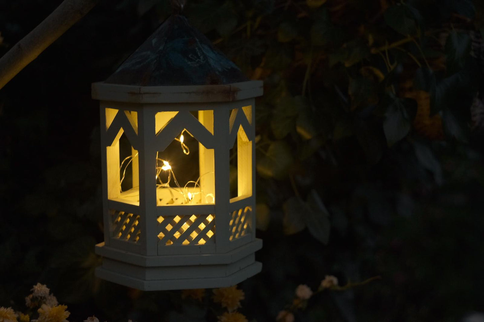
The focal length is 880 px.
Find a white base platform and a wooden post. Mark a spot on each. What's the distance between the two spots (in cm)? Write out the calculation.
White base platform: at (178, 269), depth ≈ 95.5 cm
Wooden post: at (148, 181), depth ≈ 93.7 cm
Offset across the image ≈ 10.1 cm
Depth offset = 95.5 − 93.7 = 1.8 cm
Total distance = √(offset across the image² + depth offset²) = √(10.1² + 1.8²) = 10.3 cm
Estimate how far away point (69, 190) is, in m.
1.299
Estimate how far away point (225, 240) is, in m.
0.960
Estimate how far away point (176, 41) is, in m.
0.948
